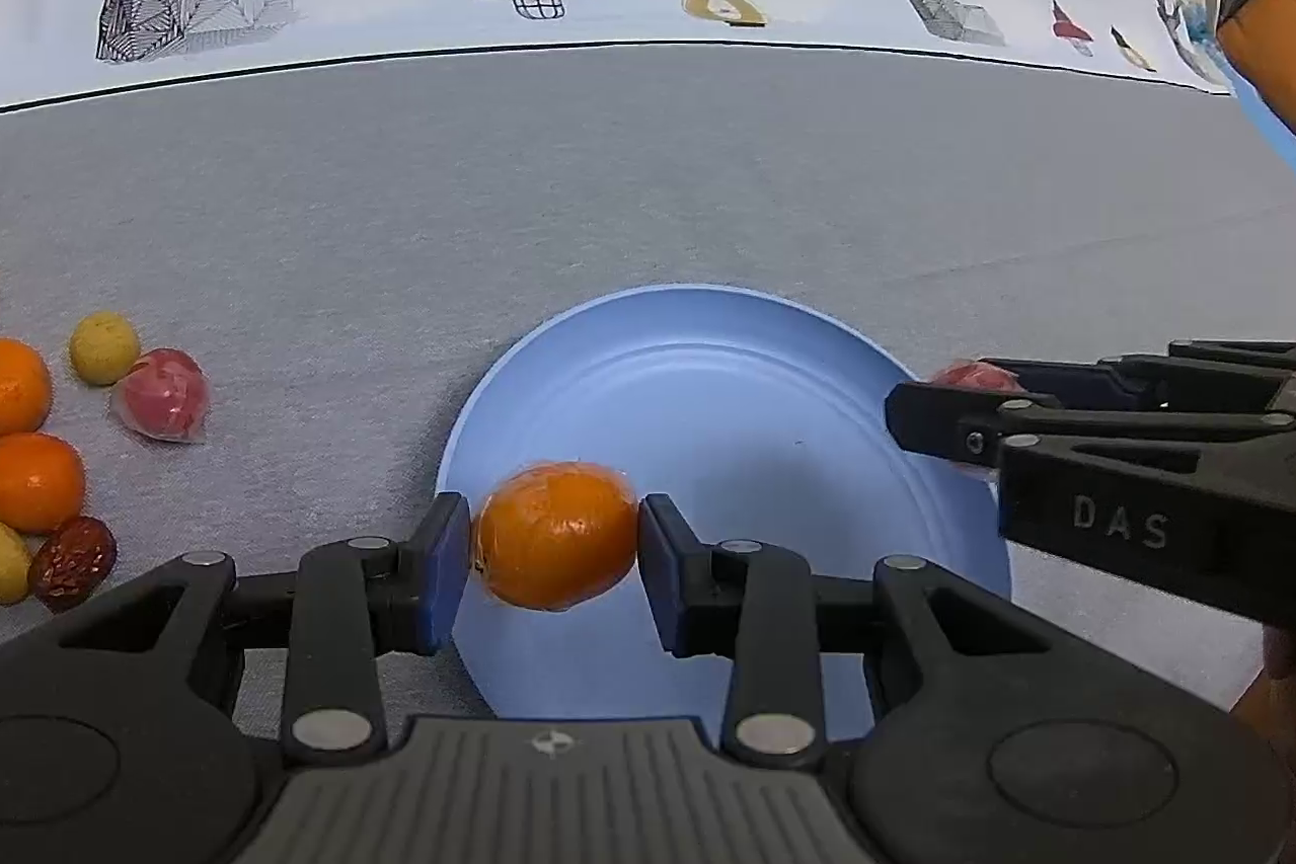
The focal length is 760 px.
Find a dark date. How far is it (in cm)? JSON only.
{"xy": [76, 559], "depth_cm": 18.5}
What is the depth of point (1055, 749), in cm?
5.0
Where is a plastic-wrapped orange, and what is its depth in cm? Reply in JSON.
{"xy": [555, 536], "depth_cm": 14.8}
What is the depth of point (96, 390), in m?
0.240
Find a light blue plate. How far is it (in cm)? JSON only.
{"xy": [741, 403], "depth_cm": 27.4}
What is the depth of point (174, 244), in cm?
28.9
